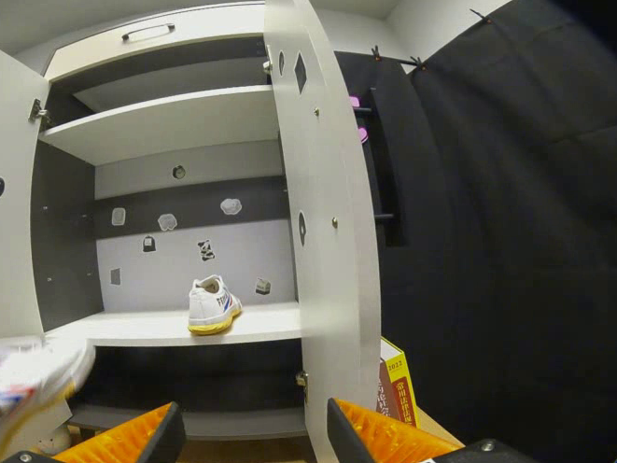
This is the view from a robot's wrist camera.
Would the surface at (133, 182) be farther from the viewpoint than the surface at (31, 321)?
[A] No [B] Yes
B
Would the surface at (386, 59) be farther from the viewpoint than the surface at (483, 390)?
[A] Yes [B] No
A
Would the surface at (240, 282) be farther from the viewpoint than the surface at (432, 100)?
[A] No [B] Yes
A
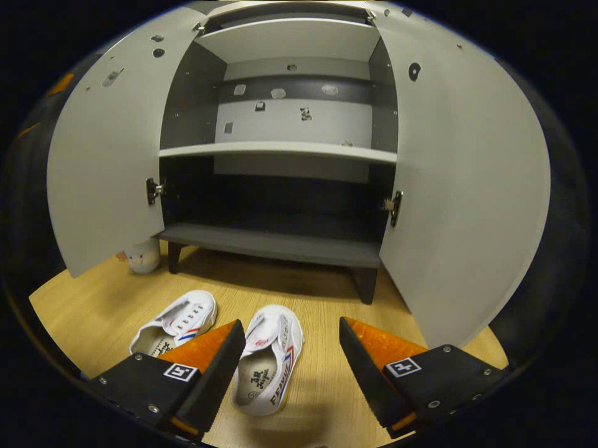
Would the surface at (377, 288) be farther from the viewpoint than the surface at (283, 217)?
[A] No [B] Yes
A
Would the surface at (427, 188) be farther from the viewpoint than the surface at (389, 235)?
[A] No [B] Yes
A
Would the surface at (379, 262) be farther from the viewpoint than the surface at (325, 288)?
[A] No [B] Yes
A
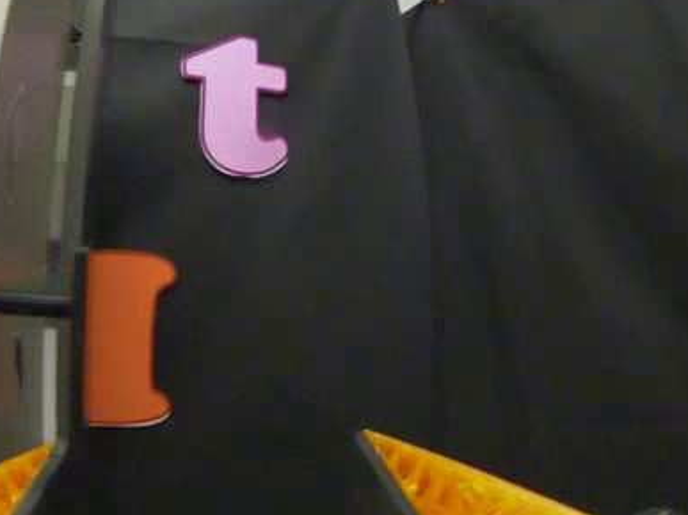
Would the surface at (374, 222) be farther from the viewpoint than the surface at (105, 476)?
[A] No [B] Yes
B
